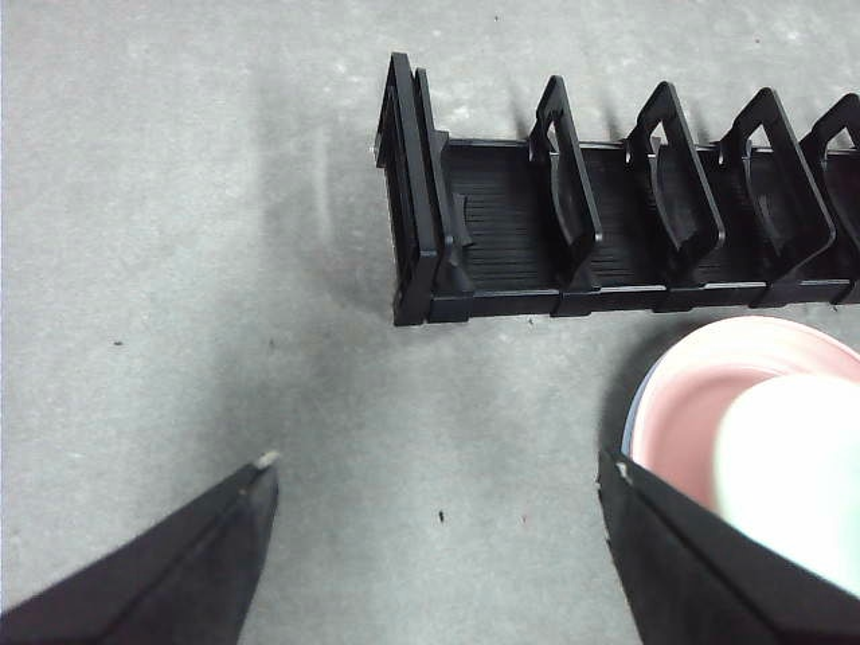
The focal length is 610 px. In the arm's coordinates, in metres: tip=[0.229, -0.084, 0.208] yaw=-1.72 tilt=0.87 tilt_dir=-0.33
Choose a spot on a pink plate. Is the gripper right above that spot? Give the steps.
Pink plate: at (730, 355)
Where the gripper would land: (365, 573)
Offset right in the image ≈ 0.203 m
Offset up in the image ≈ 0.117 m
Image right, in the arm's axes = (cos(yaw), sin(yaw)) = (cos(-1.72), sin(-1.72)) = (-0.149, -0.989)
Image up, in the arm's axes = (-sin(yaw), cos(yaw)) = (0.989, -0.149)
Move = offset right × image right + offset up × image up = 0.203 × (-0.149, -0.989) + 0.117 × (0.989, -0.149) = (0.085, -0.218) m
Target = tip + move = (0.229, -0.084) + (0.085, -0.218) = (0.314, -0.302) m
Distance to move = √(0.085² + (-0.218)²) = 0.234 m
Lined up (within 0.02 m)? 0.234 ≥ 0.02, so no
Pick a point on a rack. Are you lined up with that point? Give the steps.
Rack: at (547, 222)
Where the gripper would land: (365, 573)
Offset right in the image ≈ 0.100 m
Offset up in the image ≈ 0.198 m
Image right, in the arm's axes = (cos(yaw), sin(yaw)) = (cos(-1.72), sin(-1.72)) = (-0.149, -0.989)
Image up, in the arm's axes = (-sin(yaw), cos(yaw)) = (0.989, -0.149)
Move = offset right × image right + offset up × image up = 0.100 × (-0.149, -0.989) + 0.198 × (0.989, -0.149) = (0.181, -0.128) m
Target = tip + move = (0.229, -0.084) + (0.181, -0.128) = (0.410, -0.212) m
Distance to move = √(0.181² + (-0.128)²) = 0.222 m
Lined up (within 0.02 m)? 0.222 ≥ 0.02, so no
